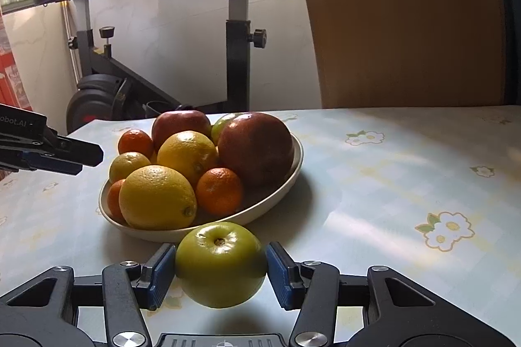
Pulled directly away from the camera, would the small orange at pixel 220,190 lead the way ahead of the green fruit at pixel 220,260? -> Yes
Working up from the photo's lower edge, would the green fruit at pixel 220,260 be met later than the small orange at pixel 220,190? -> No
